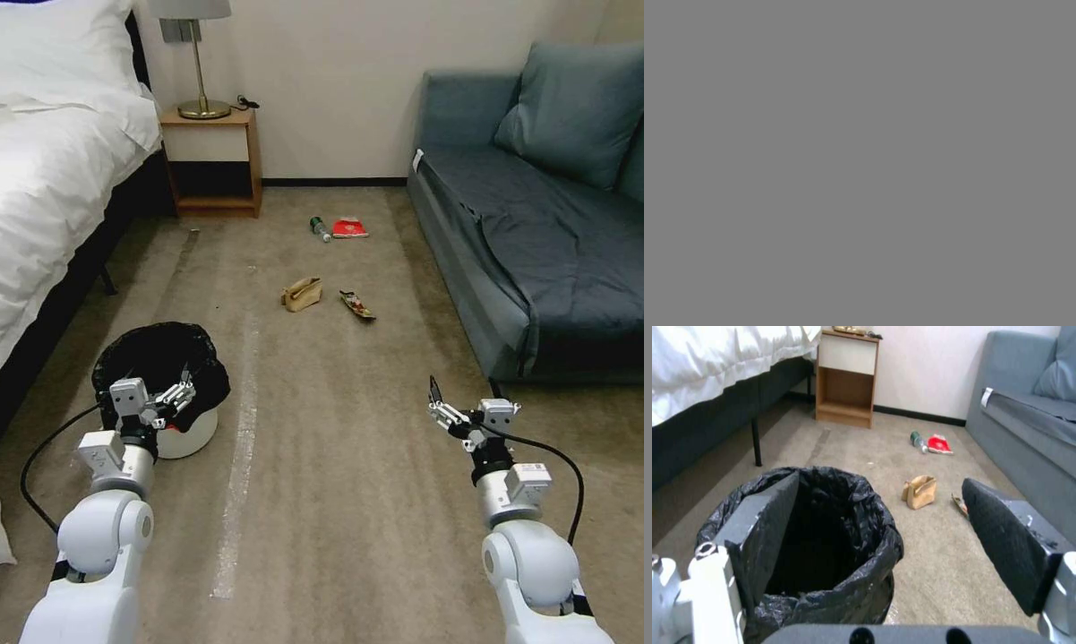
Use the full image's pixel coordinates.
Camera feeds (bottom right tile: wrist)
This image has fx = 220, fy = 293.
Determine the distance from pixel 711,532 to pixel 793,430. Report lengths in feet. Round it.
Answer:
4ft
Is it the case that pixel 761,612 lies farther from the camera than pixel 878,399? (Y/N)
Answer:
N
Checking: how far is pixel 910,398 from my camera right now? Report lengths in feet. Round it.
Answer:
6ft
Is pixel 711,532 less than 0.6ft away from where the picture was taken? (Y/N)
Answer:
N
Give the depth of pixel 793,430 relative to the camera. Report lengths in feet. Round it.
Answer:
4ft
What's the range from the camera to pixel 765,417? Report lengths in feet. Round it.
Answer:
5ft
